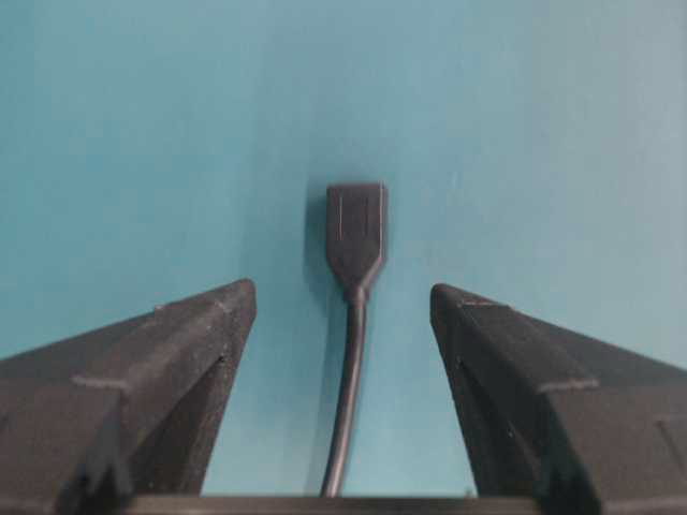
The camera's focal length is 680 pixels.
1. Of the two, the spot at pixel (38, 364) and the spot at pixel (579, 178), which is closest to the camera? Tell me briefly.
It's the spot at pixel (38, 364).
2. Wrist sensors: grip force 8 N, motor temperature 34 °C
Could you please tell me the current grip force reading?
The grip force is 8 N.
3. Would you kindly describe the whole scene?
Two dark gripper fingers reach in from the lower left and lower right over a plain blue-green surface. Between them lies a dark object with a blunt, blocky head that tapers into a thin, slightly curved tail running towards the bottom of the view. The rest of the surface looks empty.
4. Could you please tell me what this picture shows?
It shows a dark object with a blunt, roughly rectangular head and a thin tail, lying on a blue-green surface between two dark gripper fingers.
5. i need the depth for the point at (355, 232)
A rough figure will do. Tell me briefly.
It's about 19 centimetres away.
